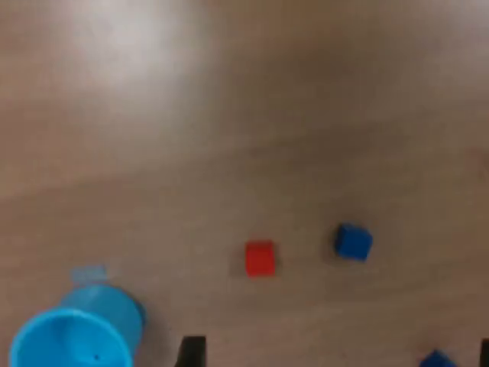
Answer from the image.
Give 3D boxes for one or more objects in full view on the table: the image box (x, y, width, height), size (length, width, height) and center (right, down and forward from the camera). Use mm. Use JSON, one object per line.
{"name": "red cube", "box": [246, 240, 29, 37], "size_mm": [25, 24, 31], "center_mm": [14, 67, 424]}
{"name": "blue cube", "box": [335, 223, 38, 38], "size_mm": [28, 27, 24], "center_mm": [98, 51, 424]}

